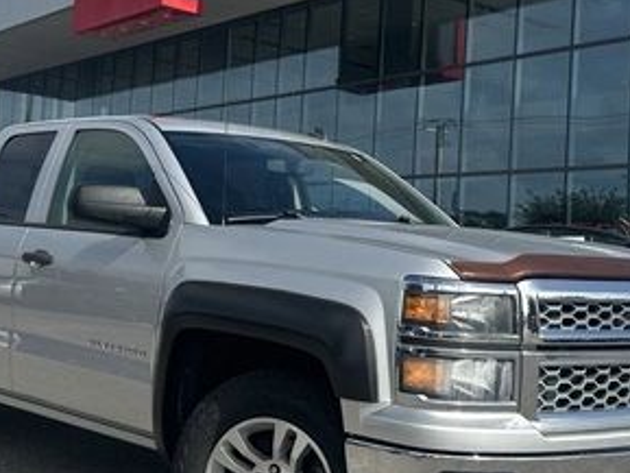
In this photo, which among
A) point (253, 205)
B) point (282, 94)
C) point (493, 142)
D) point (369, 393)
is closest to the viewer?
point (369, 393)

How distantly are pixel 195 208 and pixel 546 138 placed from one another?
44.7 feet

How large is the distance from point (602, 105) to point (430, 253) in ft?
44.7

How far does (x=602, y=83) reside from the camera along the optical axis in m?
16.7

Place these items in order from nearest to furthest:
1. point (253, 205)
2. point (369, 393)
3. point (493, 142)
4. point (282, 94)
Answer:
point (369, 393) → point (253, 205) → point (493, 142) → point (282, 94)

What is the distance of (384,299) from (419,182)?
628 inches

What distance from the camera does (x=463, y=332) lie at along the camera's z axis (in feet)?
11.7

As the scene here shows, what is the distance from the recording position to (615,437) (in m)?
3.78

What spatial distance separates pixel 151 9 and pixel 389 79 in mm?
4643

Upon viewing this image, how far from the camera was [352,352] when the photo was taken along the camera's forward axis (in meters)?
3.65

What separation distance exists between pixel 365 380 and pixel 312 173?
1.75 metres

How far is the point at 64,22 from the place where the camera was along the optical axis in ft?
83.3

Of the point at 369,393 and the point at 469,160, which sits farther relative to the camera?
the point at 469,160

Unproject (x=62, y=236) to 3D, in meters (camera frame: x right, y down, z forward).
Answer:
(-1.20, 0.00, 5.05)

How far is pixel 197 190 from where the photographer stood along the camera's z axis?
466 centimetres

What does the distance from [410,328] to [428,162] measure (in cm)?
1599

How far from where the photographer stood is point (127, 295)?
14.9 feet

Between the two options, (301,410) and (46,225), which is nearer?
(301,410)

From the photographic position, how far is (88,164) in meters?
5.29

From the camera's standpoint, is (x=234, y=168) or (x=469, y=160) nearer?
(x=234, y=168)

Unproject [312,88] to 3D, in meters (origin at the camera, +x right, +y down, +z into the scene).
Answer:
(-0.05, -3.05, 22.13)

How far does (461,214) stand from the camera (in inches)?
736

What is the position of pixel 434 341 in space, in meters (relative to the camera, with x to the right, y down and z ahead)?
(0.39, 0.34, 3.56)
